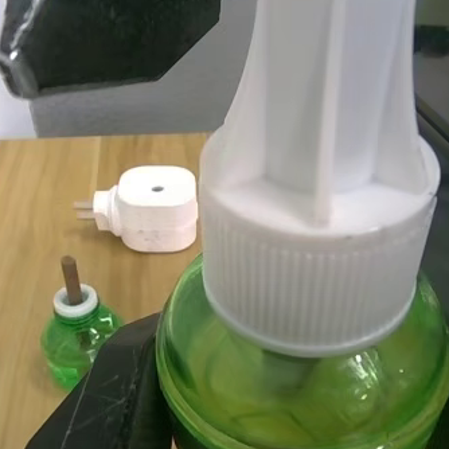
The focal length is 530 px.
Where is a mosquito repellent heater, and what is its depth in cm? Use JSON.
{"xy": [153, 207], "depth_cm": 33.8}
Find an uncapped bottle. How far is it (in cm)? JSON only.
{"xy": [75, 338], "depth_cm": 25.2}
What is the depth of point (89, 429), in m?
0.06
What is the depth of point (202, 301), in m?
0.07
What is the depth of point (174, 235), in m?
0.35
